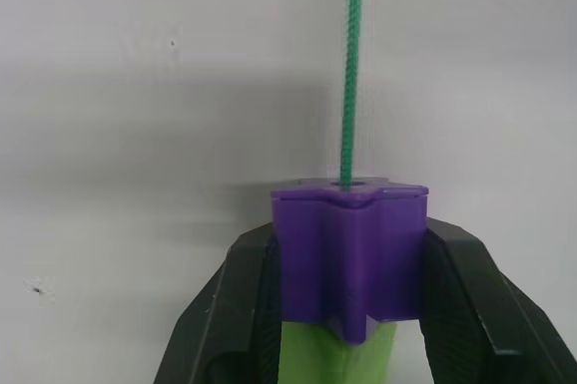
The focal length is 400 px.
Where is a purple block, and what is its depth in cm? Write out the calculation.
Location: (351, 240)
Endpoints: (349, 188), (352, 343)
Apparent span = √((352 − 349)² + (343 − 188)²) = 155 px
Physical span ≈ 3.2 cm
Depth = focal length × physical span / apparent span = 400 × 3.2 / 155 = 8.3 cm
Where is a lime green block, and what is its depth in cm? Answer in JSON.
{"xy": [331, 380], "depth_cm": 9.2}
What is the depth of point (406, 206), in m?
0.080
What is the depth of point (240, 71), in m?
0.104
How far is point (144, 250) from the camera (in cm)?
11.4
